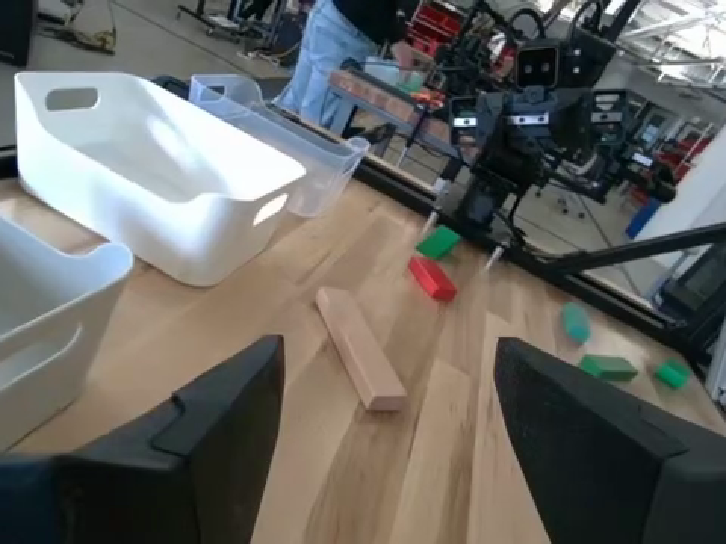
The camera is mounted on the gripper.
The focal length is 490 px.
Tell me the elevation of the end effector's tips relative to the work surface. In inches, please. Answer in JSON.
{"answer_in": 6.3}

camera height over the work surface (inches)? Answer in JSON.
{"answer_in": 8.7}

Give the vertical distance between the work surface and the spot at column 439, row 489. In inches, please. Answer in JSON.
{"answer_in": 0.0}

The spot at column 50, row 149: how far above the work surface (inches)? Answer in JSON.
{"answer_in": 2.0}

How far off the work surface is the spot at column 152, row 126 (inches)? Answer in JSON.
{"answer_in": 1.8}

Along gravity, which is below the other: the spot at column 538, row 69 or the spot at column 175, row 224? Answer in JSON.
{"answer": "spot at column 175, row 224"}

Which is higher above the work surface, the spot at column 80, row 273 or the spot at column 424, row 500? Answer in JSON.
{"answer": "spot at column 80, row 273"}

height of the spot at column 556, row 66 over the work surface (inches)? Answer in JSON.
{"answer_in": 9.8}

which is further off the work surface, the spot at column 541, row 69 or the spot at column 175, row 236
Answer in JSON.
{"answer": "spot at column 541, row 69"}

